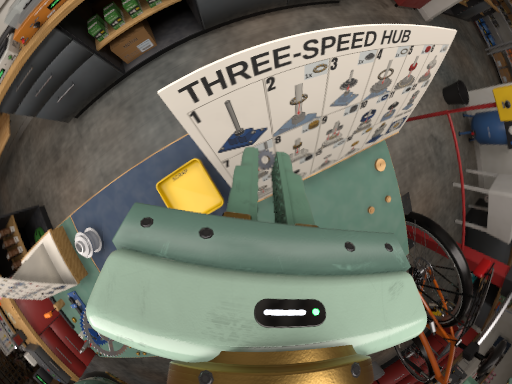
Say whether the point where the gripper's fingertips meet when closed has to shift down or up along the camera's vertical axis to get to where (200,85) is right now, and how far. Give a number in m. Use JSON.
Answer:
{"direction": "up", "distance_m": 0.052}

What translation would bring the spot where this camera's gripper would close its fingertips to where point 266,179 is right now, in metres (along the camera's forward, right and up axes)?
(0.168, 0.010, -0.004)

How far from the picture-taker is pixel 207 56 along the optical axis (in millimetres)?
1162

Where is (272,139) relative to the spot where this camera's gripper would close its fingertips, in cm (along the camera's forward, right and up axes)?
(7.4, 1.2, 3.7)

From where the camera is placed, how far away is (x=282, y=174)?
0.12 metres

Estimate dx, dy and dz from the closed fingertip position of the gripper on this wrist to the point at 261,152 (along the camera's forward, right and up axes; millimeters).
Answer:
(-7, -3, 5)

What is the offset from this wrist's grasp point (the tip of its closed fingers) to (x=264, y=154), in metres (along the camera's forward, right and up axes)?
(-0.006, -0.001, 0.004)

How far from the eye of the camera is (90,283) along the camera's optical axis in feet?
1.57

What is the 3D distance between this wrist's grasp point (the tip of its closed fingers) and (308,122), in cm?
10.8

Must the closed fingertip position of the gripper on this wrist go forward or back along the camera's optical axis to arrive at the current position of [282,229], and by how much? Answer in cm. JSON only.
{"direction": "back", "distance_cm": 8.4}

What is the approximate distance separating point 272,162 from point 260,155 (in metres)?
0.01

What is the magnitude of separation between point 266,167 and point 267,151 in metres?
0.01

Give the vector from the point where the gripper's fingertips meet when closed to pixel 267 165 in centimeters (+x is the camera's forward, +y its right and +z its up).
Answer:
(-0.5, 0.2, -0.4)

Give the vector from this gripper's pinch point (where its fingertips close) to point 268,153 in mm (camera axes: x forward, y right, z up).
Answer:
(-6, 2, 4)

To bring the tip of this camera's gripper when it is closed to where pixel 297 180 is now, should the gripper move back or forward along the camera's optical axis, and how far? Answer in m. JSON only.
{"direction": "back", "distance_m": 0.034}

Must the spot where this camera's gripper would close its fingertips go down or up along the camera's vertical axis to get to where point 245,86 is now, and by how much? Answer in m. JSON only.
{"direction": "up", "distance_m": 0.059}

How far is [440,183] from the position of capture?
1.44 m

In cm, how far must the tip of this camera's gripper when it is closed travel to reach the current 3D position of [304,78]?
8.7

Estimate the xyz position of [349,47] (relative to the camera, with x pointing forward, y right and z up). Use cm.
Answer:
(13.2, 8.5, 13.2)
